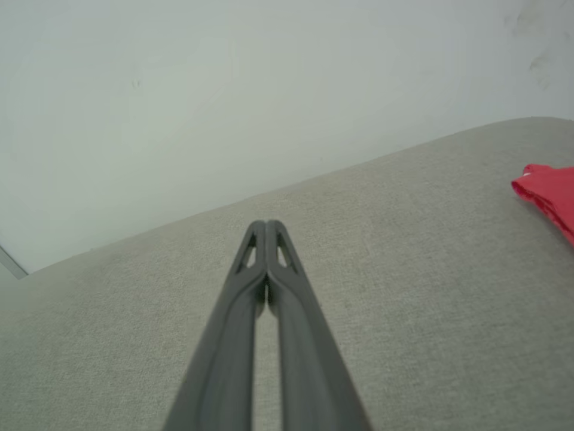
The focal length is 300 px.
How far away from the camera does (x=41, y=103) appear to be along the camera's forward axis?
1.960 ft

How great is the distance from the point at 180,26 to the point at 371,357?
616mm

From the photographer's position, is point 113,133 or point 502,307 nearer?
point 502,307

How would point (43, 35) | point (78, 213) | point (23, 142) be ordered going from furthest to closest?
point (78, 213), point (23, 142), point (43, 35)

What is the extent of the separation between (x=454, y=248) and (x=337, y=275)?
0.338 ft

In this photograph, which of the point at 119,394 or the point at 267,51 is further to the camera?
the point at 267,51

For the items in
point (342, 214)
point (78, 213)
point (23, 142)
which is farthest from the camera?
point (78, 213)

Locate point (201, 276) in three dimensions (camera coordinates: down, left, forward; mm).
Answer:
(72, 102, 343)

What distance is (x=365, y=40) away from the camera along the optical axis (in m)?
0.546

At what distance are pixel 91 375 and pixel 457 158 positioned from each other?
48.8cm

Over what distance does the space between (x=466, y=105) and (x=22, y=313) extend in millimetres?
885

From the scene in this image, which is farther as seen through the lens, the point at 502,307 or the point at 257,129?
the point at 257,129

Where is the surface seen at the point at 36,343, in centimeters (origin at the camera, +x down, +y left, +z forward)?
(16.4, 31.8, 33.8)

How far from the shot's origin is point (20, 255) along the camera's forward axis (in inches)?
32.68

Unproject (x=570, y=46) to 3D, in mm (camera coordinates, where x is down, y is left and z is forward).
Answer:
(-313, -526, 549)

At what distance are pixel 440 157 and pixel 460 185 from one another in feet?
0.281

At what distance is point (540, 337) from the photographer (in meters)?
0.190

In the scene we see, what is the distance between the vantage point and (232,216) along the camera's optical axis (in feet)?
1.522

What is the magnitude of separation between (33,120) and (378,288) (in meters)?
0.808

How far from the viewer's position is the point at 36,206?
73.4 cm

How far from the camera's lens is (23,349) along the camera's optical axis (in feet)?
1.108

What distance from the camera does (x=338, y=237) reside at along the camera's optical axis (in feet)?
1.060

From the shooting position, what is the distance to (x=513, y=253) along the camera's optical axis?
24.4cm
